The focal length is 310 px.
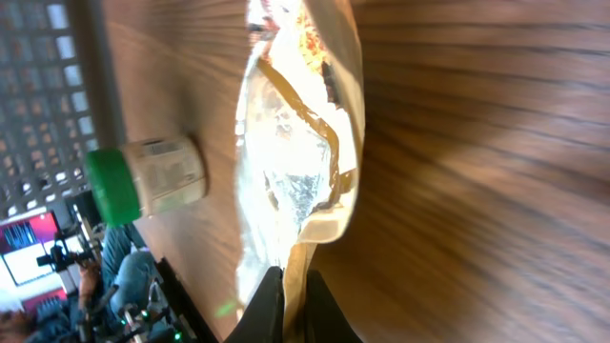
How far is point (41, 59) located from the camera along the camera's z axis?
38.7 cm

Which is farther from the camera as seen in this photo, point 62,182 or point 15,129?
point 62,182

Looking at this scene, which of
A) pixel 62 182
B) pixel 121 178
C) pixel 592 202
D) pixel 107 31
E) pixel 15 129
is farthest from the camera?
pixel 62 182

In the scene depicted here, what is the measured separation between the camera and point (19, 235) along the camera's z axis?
2.140 m

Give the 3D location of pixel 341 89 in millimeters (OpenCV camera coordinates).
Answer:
(13, -26, 100)

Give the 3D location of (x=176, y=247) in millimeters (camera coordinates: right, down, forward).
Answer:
(-177, 108, 434)

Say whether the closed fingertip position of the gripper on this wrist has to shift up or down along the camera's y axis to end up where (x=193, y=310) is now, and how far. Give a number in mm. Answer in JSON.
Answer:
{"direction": "down", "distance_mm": 167}

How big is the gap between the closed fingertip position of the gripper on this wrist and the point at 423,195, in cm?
6.3

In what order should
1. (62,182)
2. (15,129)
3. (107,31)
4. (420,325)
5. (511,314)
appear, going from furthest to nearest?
(62,182)
(107,31)
(15,129)
(420,325)
(511,314)

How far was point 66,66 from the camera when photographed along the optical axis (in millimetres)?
409

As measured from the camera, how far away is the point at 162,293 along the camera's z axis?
0.466 meters

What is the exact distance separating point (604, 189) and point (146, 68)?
0.382 m

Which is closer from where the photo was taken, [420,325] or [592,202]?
[592,202]

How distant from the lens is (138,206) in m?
0.249

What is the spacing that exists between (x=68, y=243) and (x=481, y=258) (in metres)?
2.701

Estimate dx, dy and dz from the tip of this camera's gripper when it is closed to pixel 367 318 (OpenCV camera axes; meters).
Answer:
(0.036, 0.046, 0.074)

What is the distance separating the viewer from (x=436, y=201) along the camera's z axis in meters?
0.122

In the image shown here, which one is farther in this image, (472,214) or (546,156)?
(472,214)

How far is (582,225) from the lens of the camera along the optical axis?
0.089 metres

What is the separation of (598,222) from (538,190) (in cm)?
1.6

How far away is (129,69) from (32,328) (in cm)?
234.5

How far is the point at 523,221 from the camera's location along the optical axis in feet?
0.329

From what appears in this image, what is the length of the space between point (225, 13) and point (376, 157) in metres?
0.140

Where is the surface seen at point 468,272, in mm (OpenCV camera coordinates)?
(64, 40, 119)

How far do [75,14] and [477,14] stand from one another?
0.485 metres

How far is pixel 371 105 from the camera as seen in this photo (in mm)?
133

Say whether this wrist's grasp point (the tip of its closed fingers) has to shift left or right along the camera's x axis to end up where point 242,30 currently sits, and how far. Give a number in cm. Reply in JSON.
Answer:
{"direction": "left", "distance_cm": 3.7}
